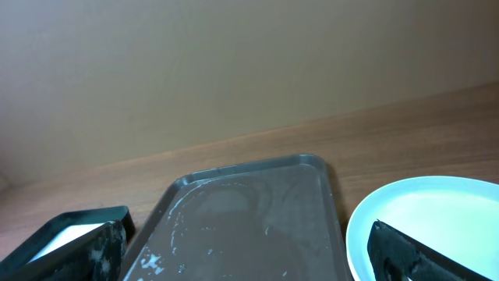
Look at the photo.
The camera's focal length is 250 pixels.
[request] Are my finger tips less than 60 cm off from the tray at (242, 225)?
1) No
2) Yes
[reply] 2) Yes
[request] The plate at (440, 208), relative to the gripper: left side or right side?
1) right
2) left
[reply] 1) right
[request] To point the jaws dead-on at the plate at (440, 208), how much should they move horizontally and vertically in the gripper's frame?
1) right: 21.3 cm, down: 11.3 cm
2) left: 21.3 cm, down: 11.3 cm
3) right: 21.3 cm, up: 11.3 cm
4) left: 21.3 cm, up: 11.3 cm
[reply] 1) right: 21.3 cm, down: 11.3 cm
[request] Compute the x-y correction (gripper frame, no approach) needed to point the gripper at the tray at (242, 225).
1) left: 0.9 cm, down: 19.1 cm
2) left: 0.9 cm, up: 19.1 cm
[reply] 1) left: 0.9 cm, down: 19.1 cm
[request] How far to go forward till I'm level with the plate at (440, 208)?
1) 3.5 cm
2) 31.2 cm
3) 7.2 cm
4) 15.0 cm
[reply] 4) 15.0 cm
